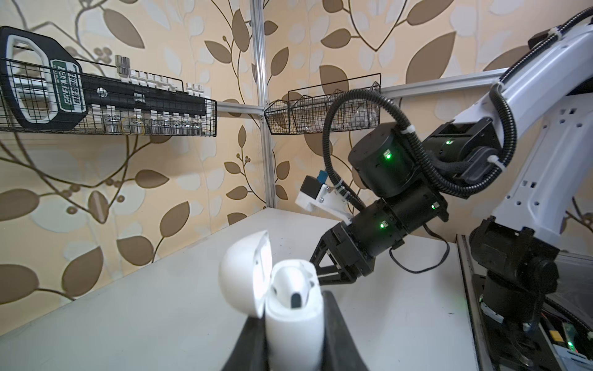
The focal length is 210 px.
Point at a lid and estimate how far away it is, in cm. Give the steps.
Pixel: (246, 264)
Endpoints: (219, 268), (270, 275)
Size in pixels = sqrt((270 - 219)^2 + (275 - 268)^2) = 51 px
Physical size ≈ 2.0 cm
Depth = focal length * physical size / size in pixels = 210 * 2.0 / 51 = 8.2 cm
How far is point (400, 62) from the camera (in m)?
0.615
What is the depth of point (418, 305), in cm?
37.8
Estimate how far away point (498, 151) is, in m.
0.243
